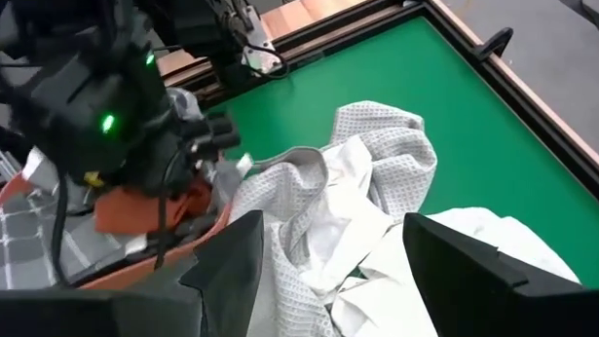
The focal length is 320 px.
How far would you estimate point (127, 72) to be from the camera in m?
0.24

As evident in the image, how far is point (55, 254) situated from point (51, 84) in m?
0.21

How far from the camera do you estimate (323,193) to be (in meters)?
0.38

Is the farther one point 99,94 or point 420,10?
point 420,10

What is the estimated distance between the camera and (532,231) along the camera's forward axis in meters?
0.38

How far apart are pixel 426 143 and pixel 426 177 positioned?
4.6cm

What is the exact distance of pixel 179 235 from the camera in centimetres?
33.5

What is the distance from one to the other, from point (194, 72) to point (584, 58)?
69.13 inches

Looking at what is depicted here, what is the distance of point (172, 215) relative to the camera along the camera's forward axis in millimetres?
325

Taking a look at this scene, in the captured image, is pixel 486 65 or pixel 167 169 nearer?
pixel 167 169

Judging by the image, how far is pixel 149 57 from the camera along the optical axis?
0.836 feet

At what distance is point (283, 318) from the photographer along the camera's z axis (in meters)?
0.34

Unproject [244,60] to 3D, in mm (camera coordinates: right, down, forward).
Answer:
(-94, -186, 549)

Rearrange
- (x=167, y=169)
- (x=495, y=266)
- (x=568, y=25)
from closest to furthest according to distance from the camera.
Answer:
(x=495, y=266), (x=167, y=169), (x=568, y=25)

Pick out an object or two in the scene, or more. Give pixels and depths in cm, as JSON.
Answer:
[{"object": "smoother white towel", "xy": [342, 204], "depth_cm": 38.0}]

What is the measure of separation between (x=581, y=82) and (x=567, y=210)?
1.42 m

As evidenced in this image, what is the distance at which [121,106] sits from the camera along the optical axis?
0.789 feet

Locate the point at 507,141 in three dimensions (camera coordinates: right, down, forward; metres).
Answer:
(0.297, -0.038, 0.438)
